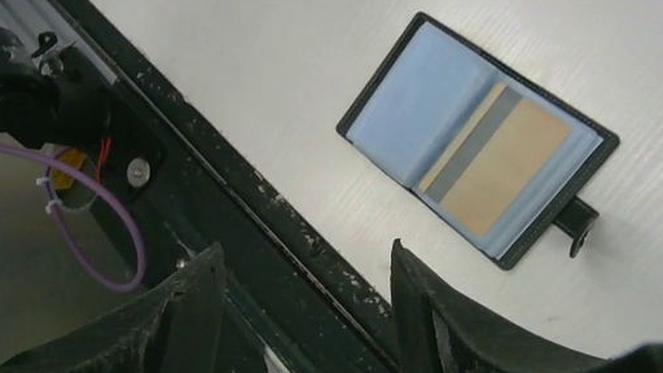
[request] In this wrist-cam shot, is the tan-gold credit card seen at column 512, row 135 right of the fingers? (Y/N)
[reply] Y
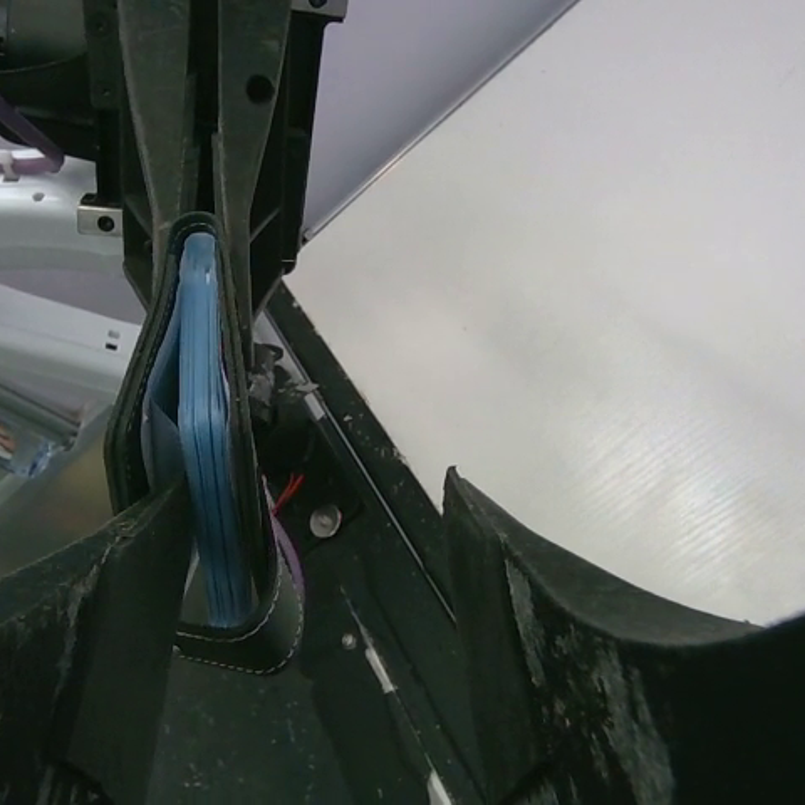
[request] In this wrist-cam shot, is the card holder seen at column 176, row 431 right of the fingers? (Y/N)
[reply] N
